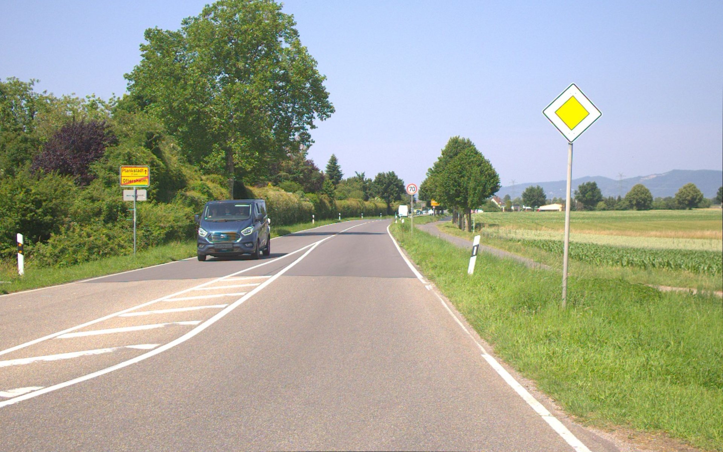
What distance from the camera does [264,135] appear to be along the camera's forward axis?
7707 centimetres

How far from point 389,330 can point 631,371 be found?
5.44m

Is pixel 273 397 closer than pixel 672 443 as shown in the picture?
No

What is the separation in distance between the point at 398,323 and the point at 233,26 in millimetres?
61616

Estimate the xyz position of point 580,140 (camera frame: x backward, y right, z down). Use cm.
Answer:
(-1737, 298, -108)

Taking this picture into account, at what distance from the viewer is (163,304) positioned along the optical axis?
21021 mm

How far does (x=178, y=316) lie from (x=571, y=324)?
20.8 ft

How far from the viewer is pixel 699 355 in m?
12.2

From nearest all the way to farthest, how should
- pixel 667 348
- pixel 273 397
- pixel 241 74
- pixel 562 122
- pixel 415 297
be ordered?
pixel 273 397, pixel 667 348, pixel 562 122, pixel 415 297, pixel 241 74

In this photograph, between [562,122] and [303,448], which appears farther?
[562,122]

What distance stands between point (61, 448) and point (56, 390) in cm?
278

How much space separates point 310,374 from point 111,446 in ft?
12.8

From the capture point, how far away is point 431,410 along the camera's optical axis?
32.2 ft

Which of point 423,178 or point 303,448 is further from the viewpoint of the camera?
point 423,178

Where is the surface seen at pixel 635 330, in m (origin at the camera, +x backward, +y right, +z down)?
(-14.86, 3.19, 1.25)

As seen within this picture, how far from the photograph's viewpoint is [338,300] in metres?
21.6

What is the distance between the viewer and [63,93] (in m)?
64.5

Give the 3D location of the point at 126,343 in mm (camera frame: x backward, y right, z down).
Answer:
(-14741, -2659, 1382)

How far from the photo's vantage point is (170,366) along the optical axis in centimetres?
1240

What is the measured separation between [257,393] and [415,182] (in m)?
59.2

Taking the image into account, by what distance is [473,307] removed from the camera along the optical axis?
19.6 meters

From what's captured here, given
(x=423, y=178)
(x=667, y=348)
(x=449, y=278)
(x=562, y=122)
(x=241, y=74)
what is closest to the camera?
(x=667, y=348)

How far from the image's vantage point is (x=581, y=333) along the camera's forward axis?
1366cm
